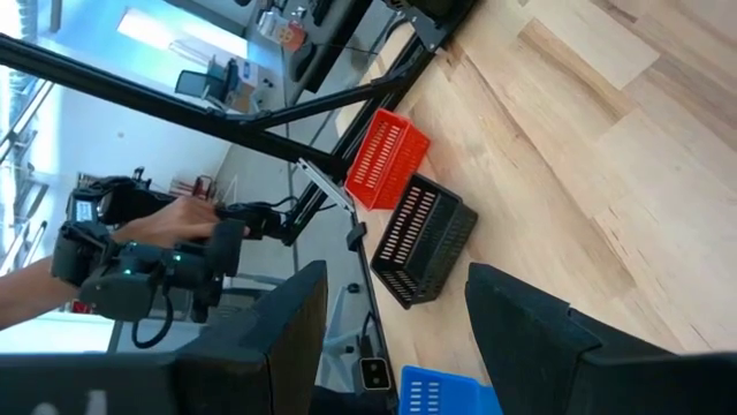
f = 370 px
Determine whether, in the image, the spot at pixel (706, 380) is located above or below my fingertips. In the image, the spot at pixel (706, 380) is below the fingertips.
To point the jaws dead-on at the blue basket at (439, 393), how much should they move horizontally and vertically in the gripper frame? The alignment correction needed for the blue basket at (439, 393) in the gripper frame is 3.0 in to the right and 12.1 in down.
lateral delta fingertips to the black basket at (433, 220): Roughly 3.3 in to the right for the black basket at (433, 220).
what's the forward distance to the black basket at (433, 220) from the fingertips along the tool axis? Estimated 15.9 in.
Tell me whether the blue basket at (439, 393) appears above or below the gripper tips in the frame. The blue basket at (439, 393) appears below the gripper tips in the frame.
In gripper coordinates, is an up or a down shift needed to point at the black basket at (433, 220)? To aim directly at the black basket at (433, 220), the end effector must shift, in its own frame, down.
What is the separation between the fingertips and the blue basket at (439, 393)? That's about 15.8 in.
